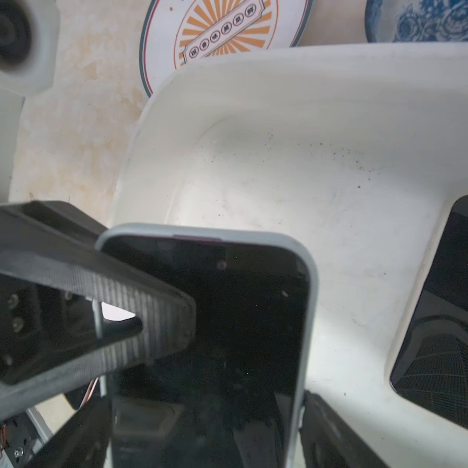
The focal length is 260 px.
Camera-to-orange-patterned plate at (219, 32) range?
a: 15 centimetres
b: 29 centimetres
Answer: b
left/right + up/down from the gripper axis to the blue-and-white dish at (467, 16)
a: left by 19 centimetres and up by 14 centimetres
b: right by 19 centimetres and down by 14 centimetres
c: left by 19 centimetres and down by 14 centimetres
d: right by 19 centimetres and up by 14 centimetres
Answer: d
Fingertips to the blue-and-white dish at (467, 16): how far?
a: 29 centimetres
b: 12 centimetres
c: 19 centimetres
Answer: a
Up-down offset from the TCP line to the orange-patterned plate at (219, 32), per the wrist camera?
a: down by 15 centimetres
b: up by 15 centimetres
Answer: b
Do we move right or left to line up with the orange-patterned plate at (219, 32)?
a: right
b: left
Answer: a
